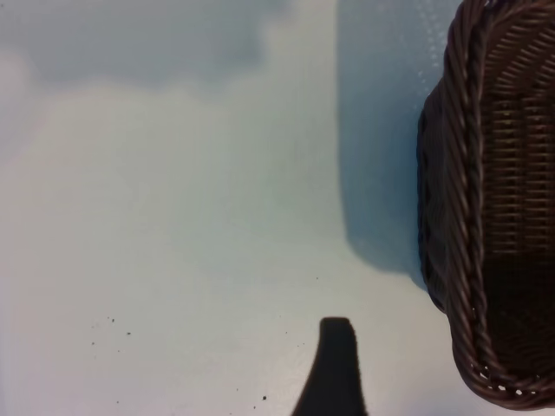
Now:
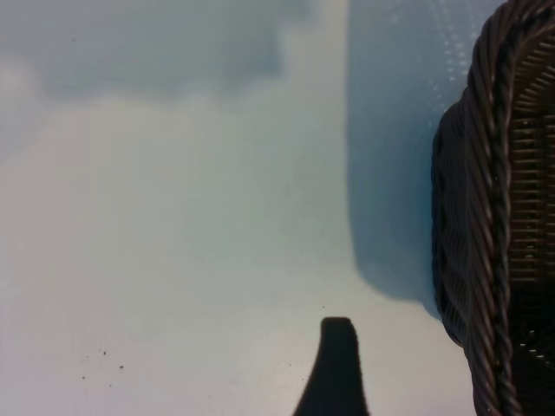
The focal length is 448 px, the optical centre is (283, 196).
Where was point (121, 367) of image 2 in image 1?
[128, 334]
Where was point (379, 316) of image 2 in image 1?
[369, 288]
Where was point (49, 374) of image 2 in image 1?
[61, 340]
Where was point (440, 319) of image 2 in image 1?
[425, 289]
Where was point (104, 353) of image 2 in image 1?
[112, 320]
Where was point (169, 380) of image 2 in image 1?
[173, 347]
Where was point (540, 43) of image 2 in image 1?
[512, 26]
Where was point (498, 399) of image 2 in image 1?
[475, 349]
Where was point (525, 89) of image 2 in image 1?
[502, 72]
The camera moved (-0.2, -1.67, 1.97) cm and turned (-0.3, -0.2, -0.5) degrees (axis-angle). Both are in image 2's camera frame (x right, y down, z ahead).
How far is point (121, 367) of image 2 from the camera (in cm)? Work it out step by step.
Match in image 1: (128, 334)
Lens distortion: small
Without the rotation = (128, 334) rotated by (0.3, 0.2, 0.5) degrees = (129, 330)
Shift in y = 330 - 367 = -37 px
Pixels from centre = 330 - 196 = 134 px
Depth = (focal length * move down - pixels from centre * move ahead) / shift = (448 * (-1.67) - 134 * 1.97) / (-37) = (-748.16 - 263.98) / (-37) = -1012.14 / (-37) = 27.4 cm
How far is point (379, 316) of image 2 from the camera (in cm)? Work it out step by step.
Match in image 1: (369, 288)
Lens distortion: small
Without the rotation = (369, 288) rotated by (0.3, 0.2, 0.5) degrees = (370, 286)
Shift in y = 286 - 316 = -30 px
Pixels from centre = 286 - 196 = 90 px
Depth = (focal length * move down - pixels from centre * move ahead) / shift = (448 * (-1.67) - 90 * 1.97) / (-30) = (-748.16 - 177.3) / (-30) = -925.46 / (-30) = 30.8 cm
